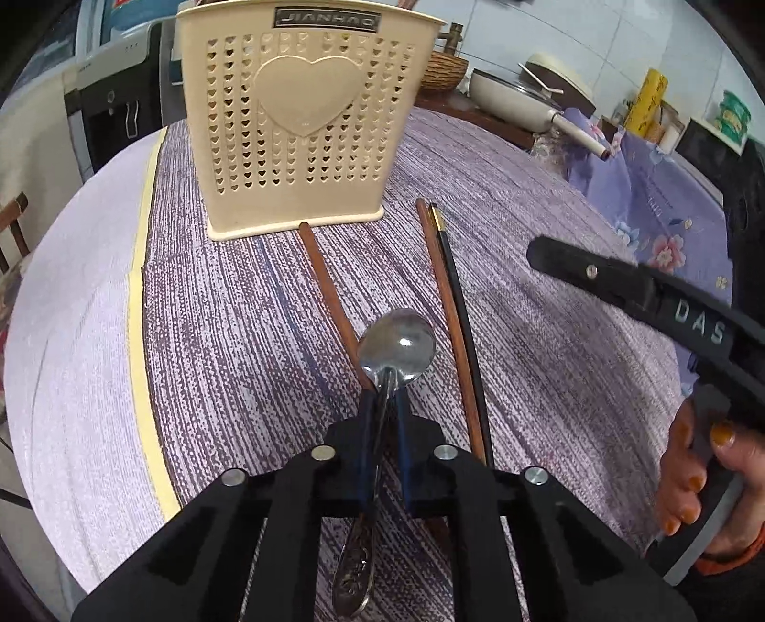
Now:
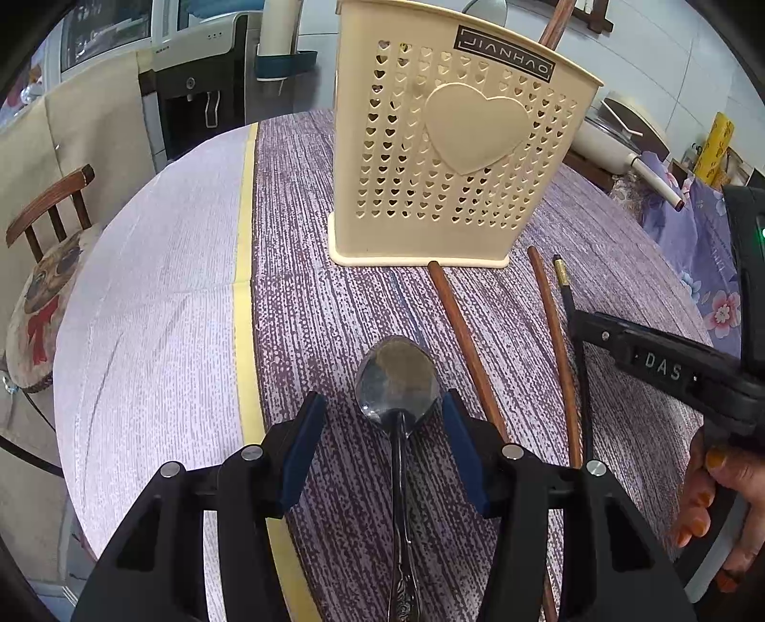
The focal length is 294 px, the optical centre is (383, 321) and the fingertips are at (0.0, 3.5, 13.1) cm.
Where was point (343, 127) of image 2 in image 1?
[192, 119]
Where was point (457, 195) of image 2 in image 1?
[305, 156]
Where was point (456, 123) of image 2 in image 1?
[286, 91]
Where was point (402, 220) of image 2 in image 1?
[260, 190]
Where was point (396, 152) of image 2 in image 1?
[238, 130]
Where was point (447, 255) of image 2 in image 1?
[314, 215]
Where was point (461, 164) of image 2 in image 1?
[300, 126]
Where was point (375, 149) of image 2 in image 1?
[219, 131]
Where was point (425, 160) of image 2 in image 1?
[266, 130]
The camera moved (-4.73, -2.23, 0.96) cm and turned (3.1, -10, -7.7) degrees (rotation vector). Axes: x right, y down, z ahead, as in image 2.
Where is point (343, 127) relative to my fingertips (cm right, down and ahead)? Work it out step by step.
In image 1: (192, 119)
Lens distortion: too large to triangulate
Depth ≈ 11.1 cm
Right of the camera ≈ -1.8 cm
Down from the camera ≈ -8.8 cm
Offset = (right, down, depth) − fingertips = (-1.8, -8.8, 11.1) − (0.0, 3.5, 13.1) = (-1.8, -12.3, -2.0) cm
If I closed now, would that point be between the fingertips? no
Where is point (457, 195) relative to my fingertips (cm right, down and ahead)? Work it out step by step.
In image 1: (305, 156)
Lens distortion: too large to triangulate
Depth ≈ 14.9 cm
Right of the camera ≈ 4.1 cm
Down from the camera ≈ -7.0 cm
Offset = (right, down, depth) − fingertips = (4.1, -7.0, 14.9) − (0.0, 3.5, 13.1) = (4.1, -10.5, 1.8) cm
If I closed now, would that point be between the fingertips? no
